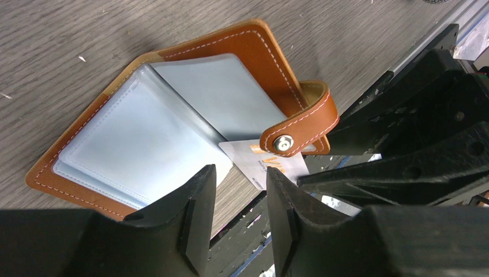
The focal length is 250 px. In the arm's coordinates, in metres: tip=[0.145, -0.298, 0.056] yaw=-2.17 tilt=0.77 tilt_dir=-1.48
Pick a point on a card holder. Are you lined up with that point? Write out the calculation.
Card holder: at (173, 109)
Where the gripper would land if lowered straight down: (214, 152)
Offset right in the image ≈ -0.026 m
Offset up in the image ≈ 0.037 m
Image right, in the arm's axes = (cos(yaw), sin(yaw)) = (cos(-2.17), sin(-2.17)) = (-0.564, -0.826)
Image up, in the arm's axes = (-sin(yaw), cos(yaw)) = (0.826, -0.564)
Move = offset right × image right + offset up × image up = -0.026 × (-0.564, -0.826) + 0.037 × (0.826, -0.564) = (0.045, 0.001) m
Goal = tip + move = (0.145, -0.298) + (0.045, 0.001) = (0.190, -0.297) m
Distance to move = √(0.045² + 0.001²) = 0.045 m
Lined up (within 0.02 m)? 0.045 ≥ 0.02, so no
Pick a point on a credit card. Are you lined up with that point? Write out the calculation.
Credit card: at (259, 164)
Where the gripper would land if lowered straight down: (214, 152)
Offset right in the image ≈ 0.030 m
Offset up in the image ≈ -0.014 m
Image right, in the arm's axes = (cos(yaw), sin(yaw)) = (cos(-2.17), sin(-2.17)) = (-0.564, -0.826)
Image up, in the arm's axes = (-sin(yaw), cos(yaw)) = (0.826, -0.564)
Move = offset right × image right + offset up × image up = 0.030 × (-0.564, -0.826) + (-0.014) × (0.826, -0.564) = (-0.028, -0.017) m
Goal = tip + move = (0.145, -0.298) + (-0.028, -0.017) = (0.117, -0.315) m
Distance to move = √((-0.028)² + (-0.017)²) = 0.033 m
Lined up (within 0.02 m)? 0.033 ≥ 0.02, so no
